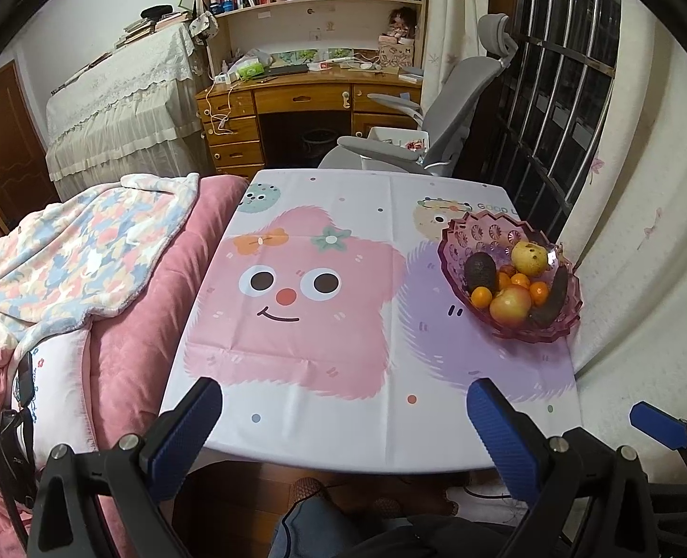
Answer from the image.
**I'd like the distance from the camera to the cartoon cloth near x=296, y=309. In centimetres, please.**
It's about 45.9 centimetres away.

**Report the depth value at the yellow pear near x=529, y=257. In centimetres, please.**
Its depth is about 42.7 centimetres.

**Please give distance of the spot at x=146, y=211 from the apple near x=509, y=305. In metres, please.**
Approximately 1.085 metres.

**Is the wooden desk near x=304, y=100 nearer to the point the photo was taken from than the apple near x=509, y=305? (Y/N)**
N

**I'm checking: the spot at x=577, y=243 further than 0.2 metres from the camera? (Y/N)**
Y

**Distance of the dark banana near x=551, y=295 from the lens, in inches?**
Depth: 15.4 inches.

